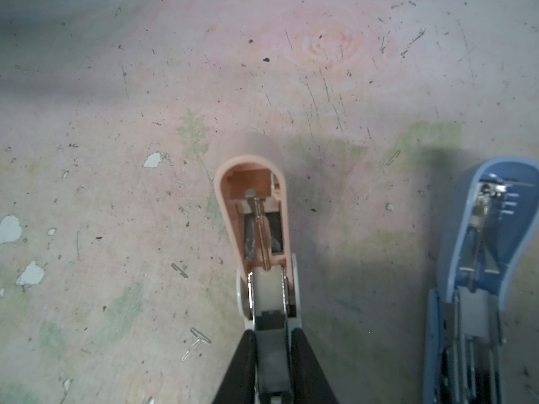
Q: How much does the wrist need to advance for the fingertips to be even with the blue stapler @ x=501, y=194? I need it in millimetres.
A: 27 mm
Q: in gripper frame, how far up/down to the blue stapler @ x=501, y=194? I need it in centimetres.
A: 5.0 cm up
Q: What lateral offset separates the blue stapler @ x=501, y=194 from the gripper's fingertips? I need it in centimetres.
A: 10.0 cm to the right
